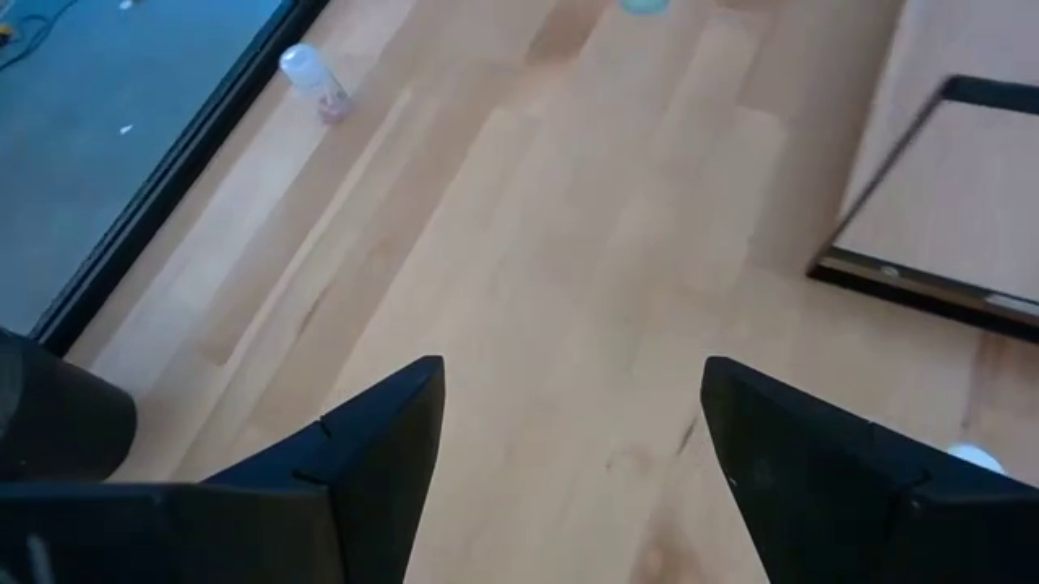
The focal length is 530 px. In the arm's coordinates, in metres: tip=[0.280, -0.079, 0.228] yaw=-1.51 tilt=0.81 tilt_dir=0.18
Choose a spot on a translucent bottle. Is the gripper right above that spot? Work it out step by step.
Translucent bottle: pixel (312, 78)
Where the gripper would land: (590, 498)
Offset right in the image ≈ -0.216 m
Offset up in the image ≈ 0.335 m
Image right, in the arm's axes = (cos(yaw), sin(yaw)) = (cos(-1.51), sin(-1.51)) = (0.061, -0.998)
Image up, in the arm's axes = (-sin(yaw), cos(yaw)) = (0.998, 0.061)
Move = offset right × image right + offset up × image up = -0.216 × (0.061, -0.998) + 0.335 × (0.998, 0.061) = (0.321, 0.236) m
New position = tip + move = (0.280, -0.079) + (0.321, 0.236) = (0.601, 0.157) m
Distance to move = √(0.321² + 0.236²) = 0.398 m
Lined up (within 0.02 m)? 0.398 ≥ 0.02, so no
